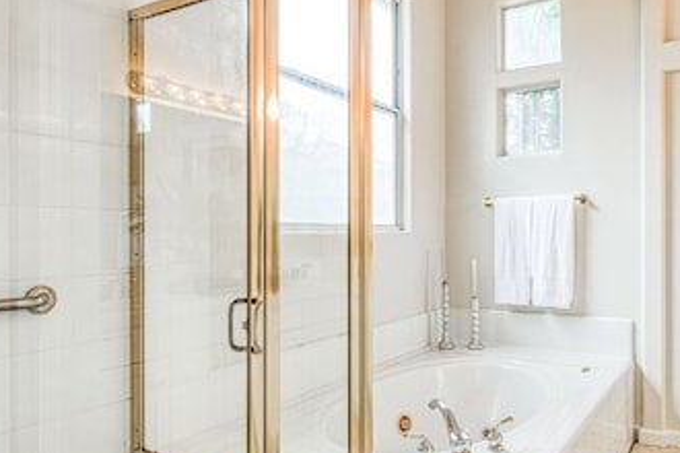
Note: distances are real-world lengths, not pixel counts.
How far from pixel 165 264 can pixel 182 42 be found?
2.20ft

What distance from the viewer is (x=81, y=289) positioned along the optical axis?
166 cm

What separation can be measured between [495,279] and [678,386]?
109 centimetres

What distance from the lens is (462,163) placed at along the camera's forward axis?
129 inches

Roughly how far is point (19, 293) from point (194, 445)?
0.60 metres

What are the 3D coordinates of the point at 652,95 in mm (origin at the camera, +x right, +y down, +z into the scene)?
(1614, -676, 2564)

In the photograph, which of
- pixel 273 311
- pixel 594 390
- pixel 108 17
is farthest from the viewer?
pixel 594 390

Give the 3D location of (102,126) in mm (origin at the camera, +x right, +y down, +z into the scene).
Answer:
(-640, -285, 1653)

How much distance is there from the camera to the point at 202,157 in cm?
169

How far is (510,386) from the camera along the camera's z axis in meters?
2.65

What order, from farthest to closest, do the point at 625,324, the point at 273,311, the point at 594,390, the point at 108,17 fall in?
the point at 625,324, the point at 594,390, the point at 108,17, the point at 273,311

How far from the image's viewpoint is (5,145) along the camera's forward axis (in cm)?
150

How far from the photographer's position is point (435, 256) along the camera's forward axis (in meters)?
3.25

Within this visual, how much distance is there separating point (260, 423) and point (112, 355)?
1.91 feet

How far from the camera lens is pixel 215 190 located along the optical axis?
163cm

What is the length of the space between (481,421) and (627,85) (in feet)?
6.22

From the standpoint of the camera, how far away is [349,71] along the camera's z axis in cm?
153

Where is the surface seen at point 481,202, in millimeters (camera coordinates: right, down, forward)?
(872, -148, 3216)

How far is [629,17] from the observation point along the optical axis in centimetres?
265

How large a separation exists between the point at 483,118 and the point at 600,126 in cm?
69

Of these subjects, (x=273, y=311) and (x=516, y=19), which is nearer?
(x=273, y=311)

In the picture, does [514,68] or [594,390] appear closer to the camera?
[594,390]

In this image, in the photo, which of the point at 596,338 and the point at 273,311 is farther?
the point at 596,338
